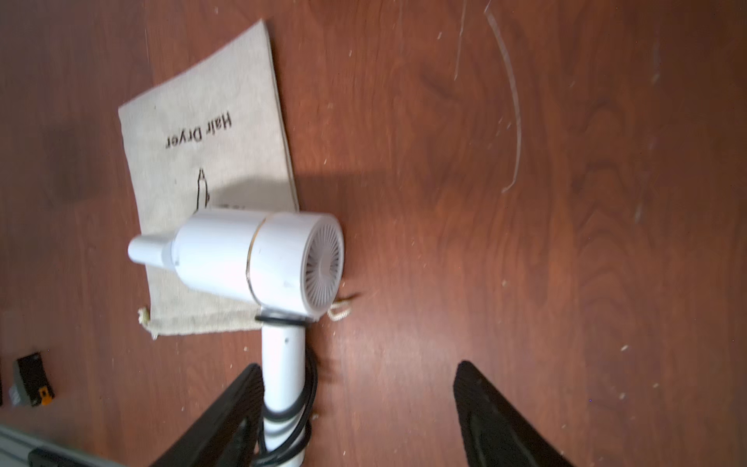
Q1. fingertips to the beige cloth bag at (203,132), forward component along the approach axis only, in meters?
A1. 0.207 m

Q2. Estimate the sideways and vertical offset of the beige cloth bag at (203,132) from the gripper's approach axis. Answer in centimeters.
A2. Left: 15.9 cm, then up: 5.3 cm

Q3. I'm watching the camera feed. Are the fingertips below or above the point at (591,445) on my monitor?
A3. Above

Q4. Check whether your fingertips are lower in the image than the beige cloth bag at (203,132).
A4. Yes

